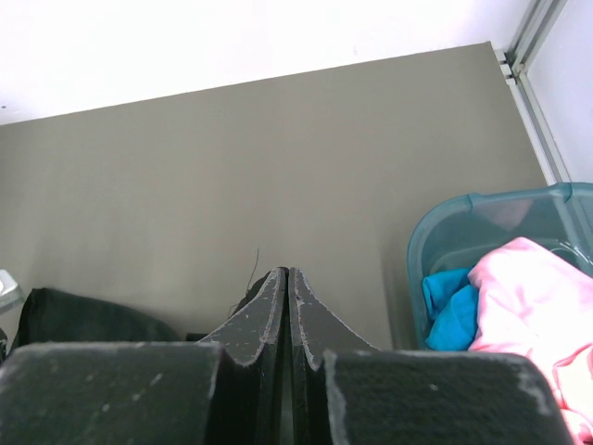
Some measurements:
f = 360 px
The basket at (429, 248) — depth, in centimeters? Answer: 39.0 cm
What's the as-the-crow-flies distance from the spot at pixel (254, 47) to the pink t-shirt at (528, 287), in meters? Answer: 0.486 m
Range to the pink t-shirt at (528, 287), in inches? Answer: 14.4 in
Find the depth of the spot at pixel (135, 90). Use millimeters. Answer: 609 mm
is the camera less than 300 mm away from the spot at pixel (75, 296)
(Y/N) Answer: N
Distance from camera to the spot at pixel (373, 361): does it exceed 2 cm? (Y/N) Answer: Y
